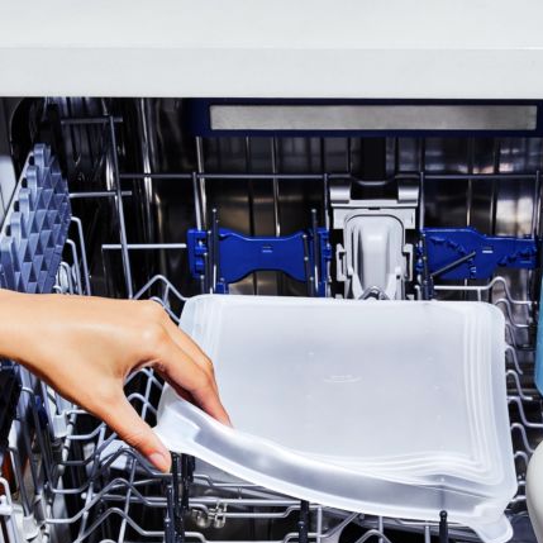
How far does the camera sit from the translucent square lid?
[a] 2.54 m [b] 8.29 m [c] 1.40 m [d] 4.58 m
[c]
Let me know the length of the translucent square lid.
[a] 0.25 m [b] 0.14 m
[a]
